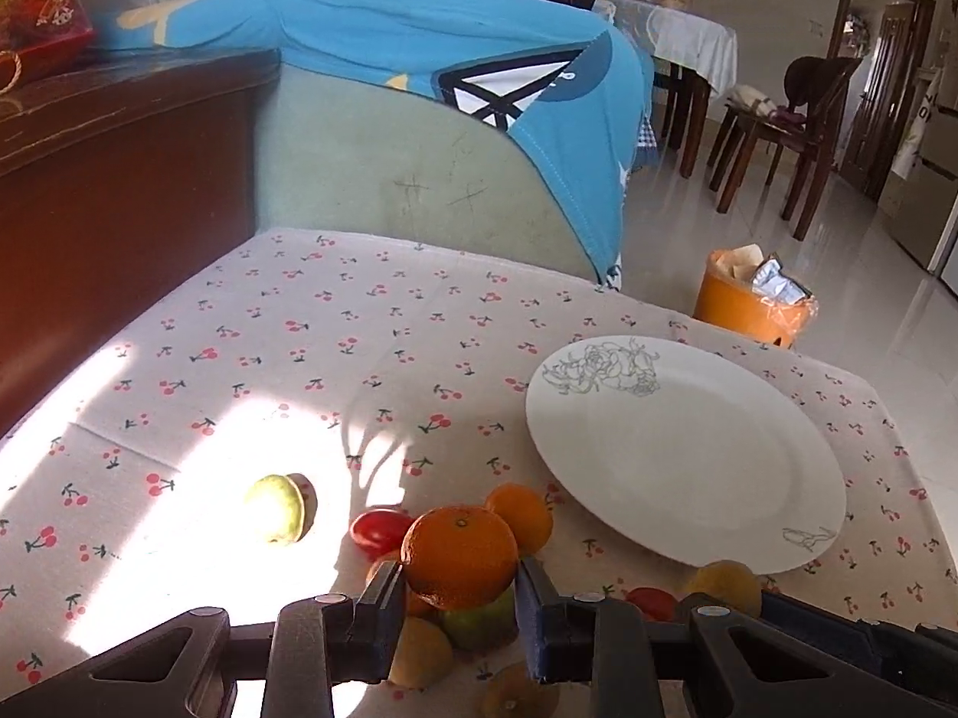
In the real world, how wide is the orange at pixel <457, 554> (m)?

Close to 0.030 metres.

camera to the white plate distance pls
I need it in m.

Maybe 0.326 metres.

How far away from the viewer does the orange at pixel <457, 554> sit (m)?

0.143 metres.

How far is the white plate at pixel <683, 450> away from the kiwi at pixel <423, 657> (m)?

Approximately 0.207 metres.

